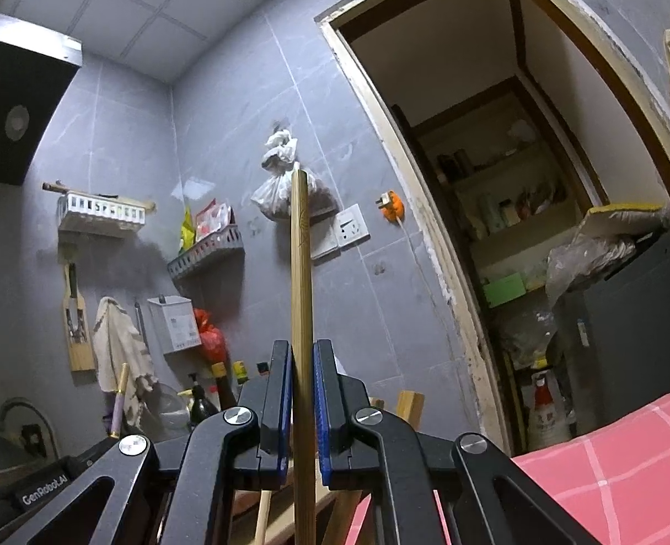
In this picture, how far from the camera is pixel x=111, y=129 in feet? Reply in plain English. Somewhere near 3.1 ft.
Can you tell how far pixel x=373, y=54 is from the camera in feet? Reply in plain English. 4.9 ft or so.
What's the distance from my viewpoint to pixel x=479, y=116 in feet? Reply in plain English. The camera is 6.2 ft from pixel x=479, y=116.
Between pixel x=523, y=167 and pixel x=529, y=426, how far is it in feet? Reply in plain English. 4.8 ft
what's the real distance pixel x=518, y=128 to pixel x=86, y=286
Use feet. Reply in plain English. 7.4 ft or so.
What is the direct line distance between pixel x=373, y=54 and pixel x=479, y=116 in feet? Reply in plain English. About 2.8 ft.
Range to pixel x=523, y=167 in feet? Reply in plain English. 5.8 ft from the camera.
